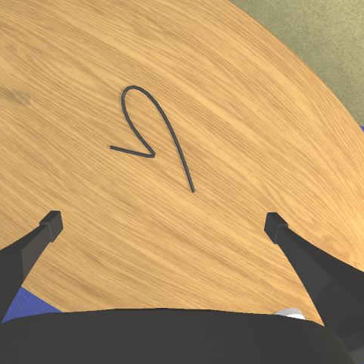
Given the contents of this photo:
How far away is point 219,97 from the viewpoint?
0.265 metres

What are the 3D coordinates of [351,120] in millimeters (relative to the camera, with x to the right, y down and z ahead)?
(243, -86, 279)

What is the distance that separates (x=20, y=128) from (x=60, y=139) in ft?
0.203

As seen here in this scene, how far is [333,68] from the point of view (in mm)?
662

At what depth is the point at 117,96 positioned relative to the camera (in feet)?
0.844

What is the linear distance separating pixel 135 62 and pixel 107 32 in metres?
0.053

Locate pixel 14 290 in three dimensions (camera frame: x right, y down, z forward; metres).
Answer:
(-0.060, 0.040, 0.065)

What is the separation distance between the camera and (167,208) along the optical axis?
0.301 m

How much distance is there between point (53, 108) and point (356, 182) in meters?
0.442

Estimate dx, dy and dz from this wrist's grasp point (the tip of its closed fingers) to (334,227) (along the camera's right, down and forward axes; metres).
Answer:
(0.255, 0.051, 0.212)

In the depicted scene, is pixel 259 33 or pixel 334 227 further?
pixel 334 227

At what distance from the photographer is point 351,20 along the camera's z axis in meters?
0.402

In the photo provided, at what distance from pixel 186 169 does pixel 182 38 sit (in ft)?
0.508

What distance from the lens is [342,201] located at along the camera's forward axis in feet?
1.035

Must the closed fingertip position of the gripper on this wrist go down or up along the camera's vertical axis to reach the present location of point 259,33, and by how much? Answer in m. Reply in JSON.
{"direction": "up", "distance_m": 0.198}

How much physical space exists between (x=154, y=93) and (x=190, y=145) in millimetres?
73

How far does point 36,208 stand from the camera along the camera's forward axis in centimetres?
29.2

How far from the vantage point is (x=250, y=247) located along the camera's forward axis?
0.326 meters

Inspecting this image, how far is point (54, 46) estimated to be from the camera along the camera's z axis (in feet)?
0.759

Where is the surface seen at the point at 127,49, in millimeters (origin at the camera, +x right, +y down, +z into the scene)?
(-60, -153, 241)

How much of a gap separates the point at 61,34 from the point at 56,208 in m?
0.229

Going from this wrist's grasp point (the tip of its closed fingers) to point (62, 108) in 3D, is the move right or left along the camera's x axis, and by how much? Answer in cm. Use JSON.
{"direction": "left", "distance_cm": 13.4}
